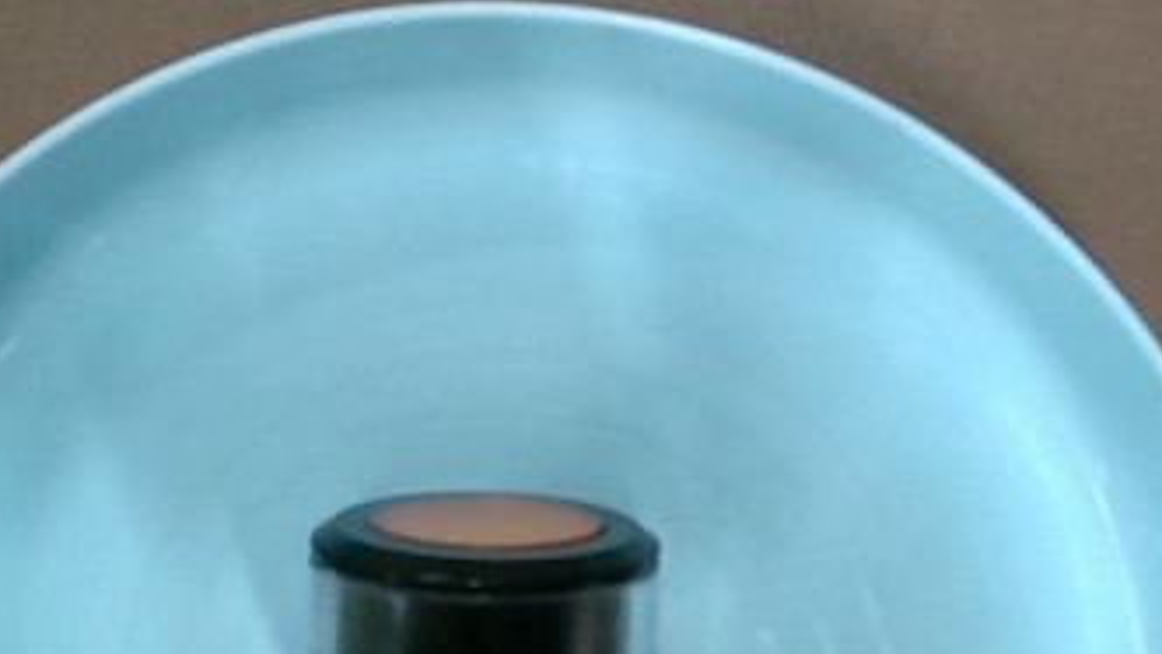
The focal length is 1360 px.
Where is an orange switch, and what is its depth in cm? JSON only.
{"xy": [481, 613], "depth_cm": 12.3}
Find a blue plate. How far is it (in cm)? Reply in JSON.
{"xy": [75, 351], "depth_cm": 16.5}
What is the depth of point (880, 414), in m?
0.165
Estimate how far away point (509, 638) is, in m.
0.123
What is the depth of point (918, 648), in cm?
16.9
